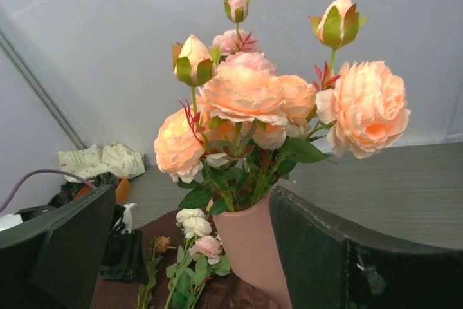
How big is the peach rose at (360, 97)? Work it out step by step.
Physical size: about 6.5 cm
Endpoints: (353, 65), (373, 153)
Size in the image = sqrt((373 - 353)^2 + (153 - 65)^2) = 90 px
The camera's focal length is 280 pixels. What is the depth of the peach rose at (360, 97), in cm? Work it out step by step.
Depth = focal length * physical size / size in the image = 280 * 6.5 / 90 = 20.2 cm
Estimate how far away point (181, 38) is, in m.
0.697
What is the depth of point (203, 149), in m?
0.230
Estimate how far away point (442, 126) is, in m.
0.643
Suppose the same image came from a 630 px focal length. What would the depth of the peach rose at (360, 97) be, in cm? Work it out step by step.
Depth = focal length * physical size / size in the image = 630 * 6.5 / 90 = 45.5 cm
